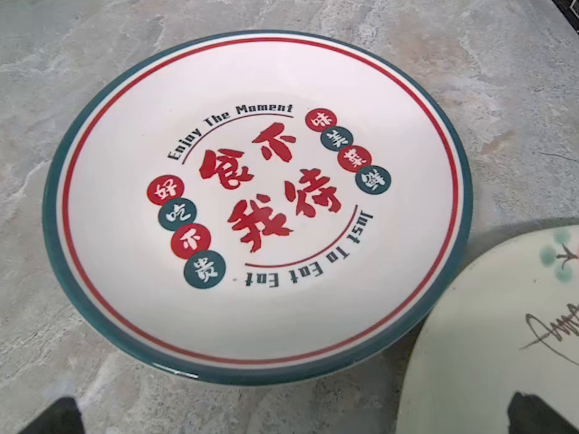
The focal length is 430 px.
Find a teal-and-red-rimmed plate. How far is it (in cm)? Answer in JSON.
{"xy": [257, 195], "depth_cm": 21.8}
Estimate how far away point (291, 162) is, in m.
0.232
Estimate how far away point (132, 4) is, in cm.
33.6
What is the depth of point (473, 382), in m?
0.156
